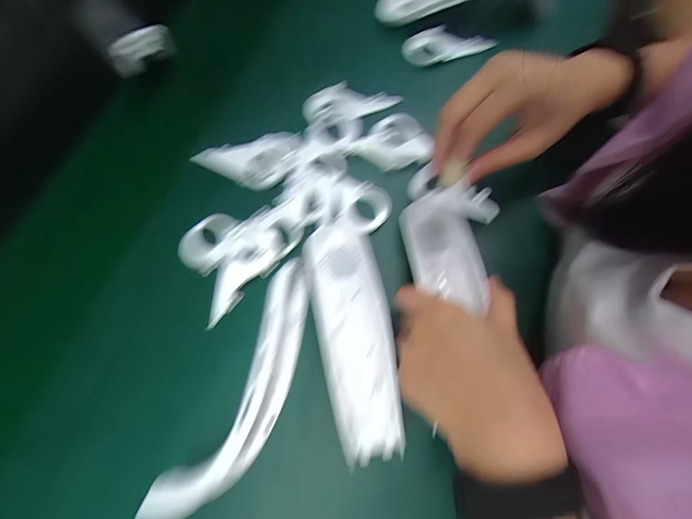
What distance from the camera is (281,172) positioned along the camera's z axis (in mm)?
338

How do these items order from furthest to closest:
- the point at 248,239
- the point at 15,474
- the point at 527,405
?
the point at 15,474, the point at 248,239, the point at 527,405

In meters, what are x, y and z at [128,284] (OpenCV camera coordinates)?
(-0.424, 0.048, 0.639)

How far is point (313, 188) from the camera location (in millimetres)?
323

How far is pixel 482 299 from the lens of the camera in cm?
25.7

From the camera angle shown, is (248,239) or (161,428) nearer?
(248,239)

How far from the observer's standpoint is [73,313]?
2.039 feet

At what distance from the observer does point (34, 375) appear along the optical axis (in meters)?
0.602

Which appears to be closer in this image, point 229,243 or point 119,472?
point 229,243

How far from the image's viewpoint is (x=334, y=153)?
1.111ft

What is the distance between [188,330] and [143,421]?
0.191m

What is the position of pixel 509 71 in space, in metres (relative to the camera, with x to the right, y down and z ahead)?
(0.114, -0.131, 0.228)

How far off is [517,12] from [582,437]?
44.3 centimetres

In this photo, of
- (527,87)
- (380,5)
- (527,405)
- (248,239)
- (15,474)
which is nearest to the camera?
(527,405)

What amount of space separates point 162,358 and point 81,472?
223 mm

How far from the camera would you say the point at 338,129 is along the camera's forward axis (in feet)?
1.166

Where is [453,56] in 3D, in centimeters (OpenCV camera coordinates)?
(12.5, -23.7, 38.1)

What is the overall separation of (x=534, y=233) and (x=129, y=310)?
712 mm

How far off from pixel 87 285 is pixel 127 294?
6.8 cm

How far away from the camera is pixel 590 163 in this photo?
0.255m

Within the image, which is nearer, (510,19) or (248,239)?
(248,239)

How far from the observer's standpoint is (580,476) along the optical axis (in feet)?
0.594
